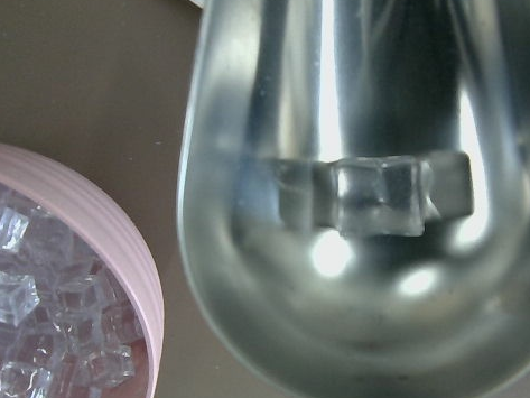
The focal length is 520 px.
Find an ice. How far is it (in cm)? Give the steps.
Location: (8, 296)
Edge pixels: (5, 322), (11, 275)
Span in the image = √((11 − 5)² + (322 − 275)²) = 47 px
Actual span ≈ 2.7 cm
Distance = focal length × actual span ÷ span in the image = 520 × 2.7 ÷ 47 = 29.9 cm
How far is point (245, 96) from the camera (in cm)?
13.0
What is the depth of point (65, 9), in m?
0.274
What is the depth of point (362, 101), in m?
0.129
